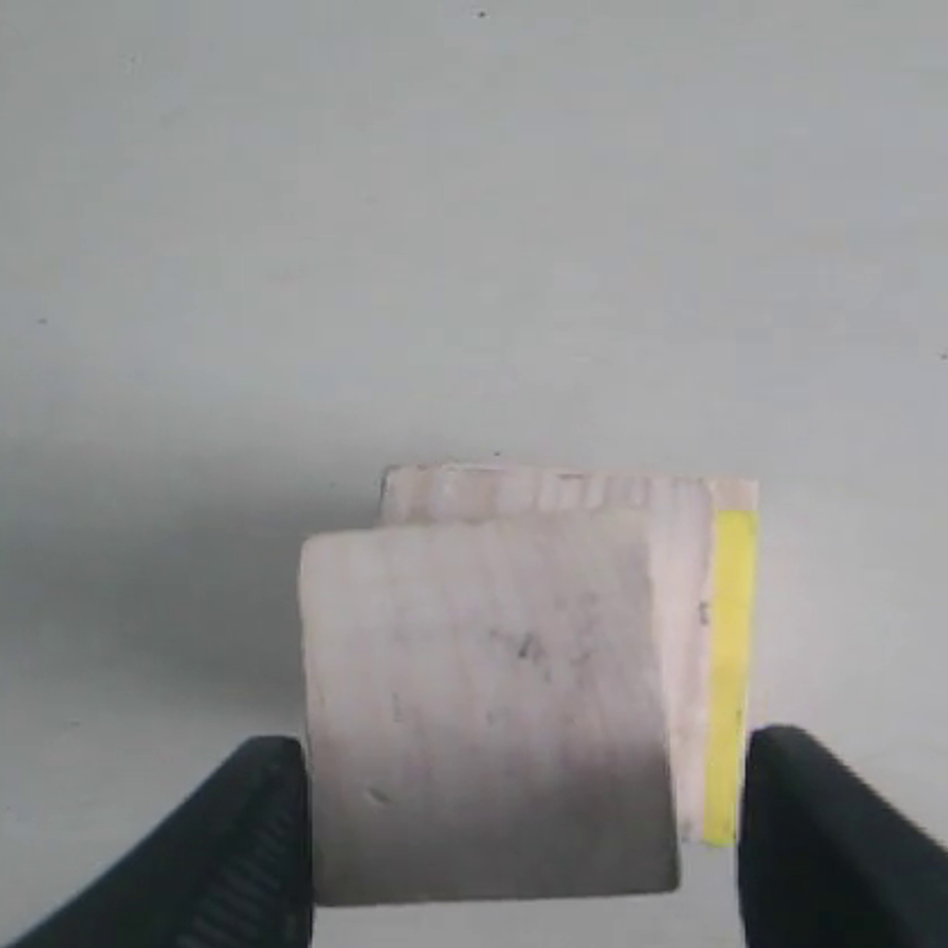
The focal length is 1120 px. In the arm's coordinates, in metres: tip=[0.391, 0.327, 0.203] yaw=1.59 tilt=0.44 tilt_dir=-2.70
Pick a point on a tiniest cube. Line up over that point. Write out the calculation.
Tiniest cube: pixel (484, 707)
Spot straight below the gripper: (528, 818)
Error right in the image ≈ -0.005 m
Error up in the image ≈ 0.011 m
Image right, in the arm's axes = (cos(yaw), sin(yaw)) = (cos(1.59), sin(1.59)) = (-0.019, 1.000)
Image up, in the arm's axes = (-sin(yaw), cos(yaw)) = (-1.000, -0.019)
Move = error right · image right + error up · image up = -0.005 · (-0.019, 1.000) + 0.011 · (-1.000, -0.019) = (-0.011, -0.005) m
New position = tip + move = (0.391, 0.327) + (-0.011, -0.005) = (0.380, 0.322) m
Length of the move = √((-0.011)² + (-0.005)²) = 0.012 m
Lined up before moving (within 0.02 m)? 0.012 < 0.02, so yes
